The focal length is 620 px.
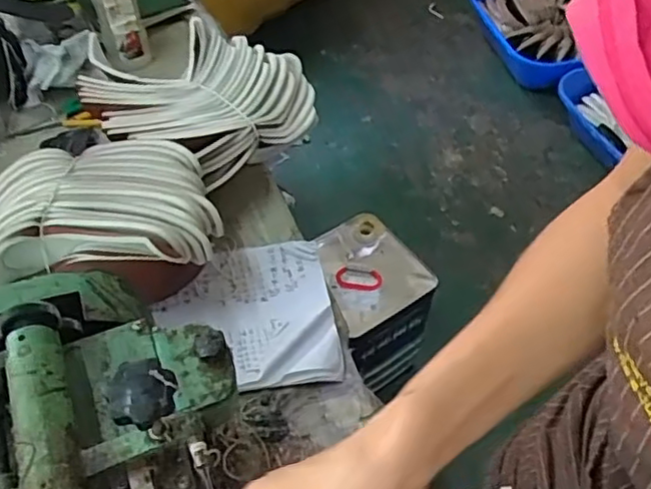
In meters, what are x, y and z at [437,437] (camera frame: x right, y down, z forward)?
(0.058, 0.100, 0.319)

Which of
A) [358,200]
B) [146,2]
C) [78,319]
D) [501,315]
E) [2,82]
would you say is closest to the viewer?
[501,315]

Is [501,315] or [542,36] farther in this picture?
[542,36]

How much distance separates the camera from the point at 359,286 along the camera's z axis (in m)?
1.215

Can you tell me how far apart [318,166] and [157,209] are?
1349 millimetres

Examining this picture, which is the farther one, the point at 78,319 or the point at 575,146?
the point at 575,146

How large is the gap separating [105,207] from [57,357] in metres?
0.262

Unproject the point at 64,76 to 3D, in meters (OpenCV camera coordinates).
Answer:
(-0.434, -0.279, 1.026)

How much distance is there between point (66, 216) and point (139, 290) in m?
0.143

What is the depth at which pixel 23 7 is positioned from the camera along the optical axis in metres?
1.095

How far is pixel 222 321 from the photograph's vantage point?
0.731 meters

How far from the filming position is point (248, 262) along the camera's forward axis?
0.794m

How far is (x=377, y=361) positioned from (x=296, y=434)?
0.654 meters

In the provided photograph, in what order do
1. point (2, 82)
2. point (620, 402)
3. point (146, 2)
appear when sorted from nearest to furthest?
point (620, 402)
point (2, 82)
point (146, 2)

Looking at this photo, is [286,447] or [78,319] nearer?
[78,319]

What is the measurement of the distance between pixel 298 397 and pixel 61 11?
872 millimetres

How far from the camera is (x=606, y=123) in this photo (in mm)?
1785

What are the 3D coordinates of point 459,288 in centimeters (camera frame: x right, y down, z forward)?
(34.5, 11.2, 159.2)

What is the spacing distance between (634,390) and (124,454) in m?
0.288

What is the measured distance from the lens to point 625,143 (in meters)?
1.778

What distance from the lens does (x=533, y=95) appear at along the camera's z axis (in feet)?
7.346

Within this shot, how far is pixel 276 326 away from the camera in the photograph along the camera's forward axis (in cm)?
72.3

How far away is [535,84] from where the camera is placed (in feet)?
6.889
